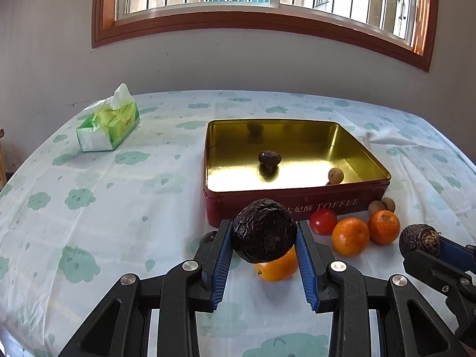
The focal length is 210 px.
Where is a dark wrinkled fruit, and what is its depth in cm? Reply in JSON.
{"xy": [263, 235], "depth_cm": 10.6}
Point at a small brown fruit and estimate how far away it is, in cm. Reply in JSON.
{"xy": [388, 202], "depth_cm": 24.6}
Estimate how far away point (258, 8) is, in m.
0.64
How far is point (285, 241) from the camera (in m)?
0.11
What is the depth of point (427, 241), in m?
0.11
